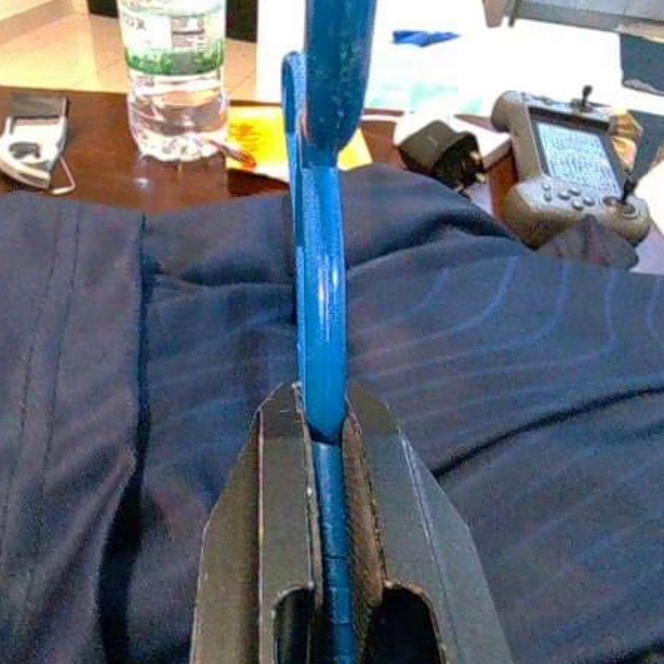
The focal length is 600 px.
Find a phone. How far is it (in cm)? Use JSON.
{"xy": [31, 122], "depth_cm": 47.8}
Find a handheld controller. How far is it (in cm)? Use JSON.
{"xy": [565, 157], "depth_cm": 44.2}
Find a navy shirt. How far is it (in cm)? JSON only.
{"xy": [534, 403], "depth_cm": 18.9}
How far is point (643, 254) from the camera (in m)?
0.405
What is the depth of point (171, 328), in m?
0.201
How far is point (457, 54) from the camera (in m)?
1.020
